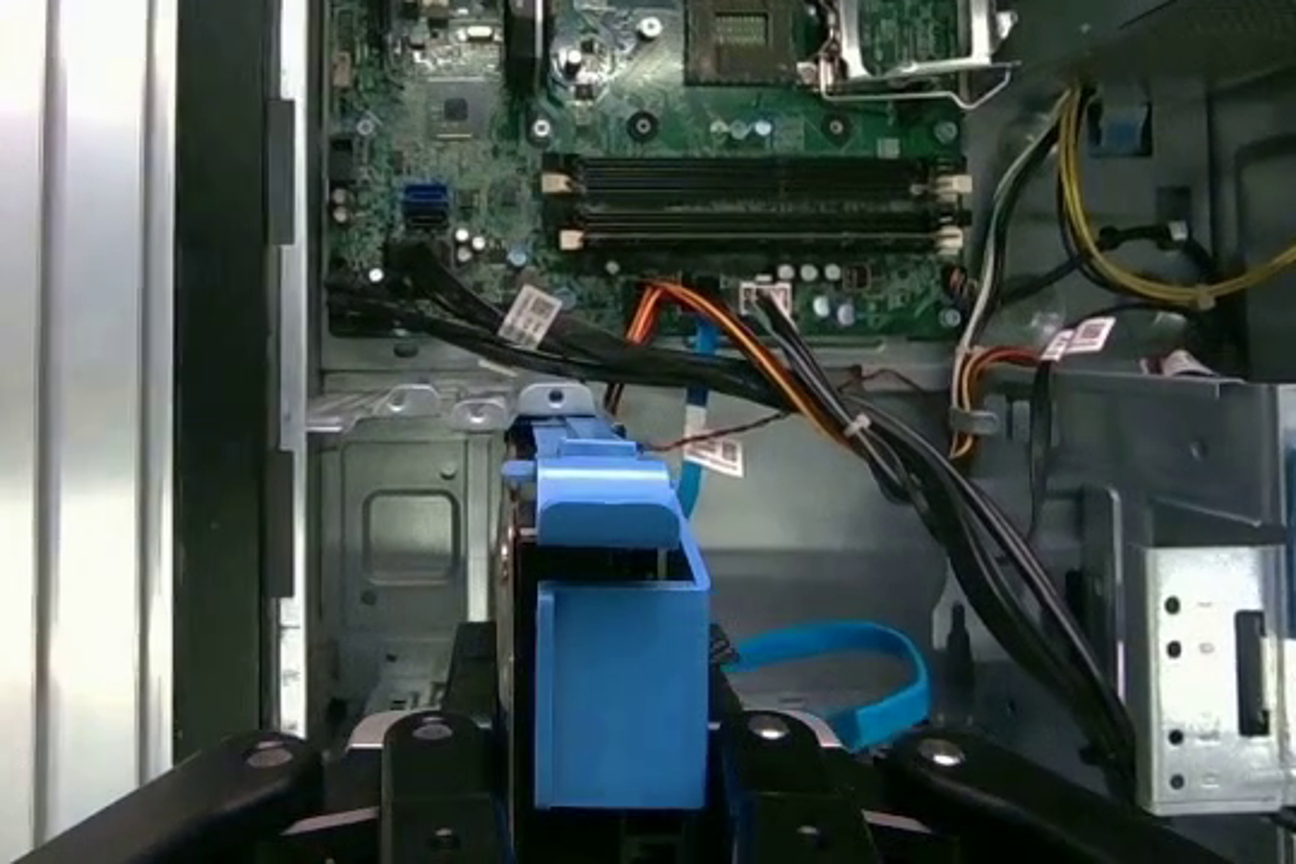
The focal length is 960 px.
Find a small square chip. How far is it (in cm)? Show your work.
Location: (745, 22)
Opposite edges: (685, 31), (795, 31)
Span in the image = 795 - 685 = 110 px
True span ≈ 4.3 cm
Distance = focal length * true span / span in the image = 960 * 4.3 / 110 = 37.5 cm
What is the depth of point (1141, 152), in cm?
38.0
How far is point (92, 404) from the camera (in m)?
0.372
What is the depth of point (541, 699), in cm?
11.1
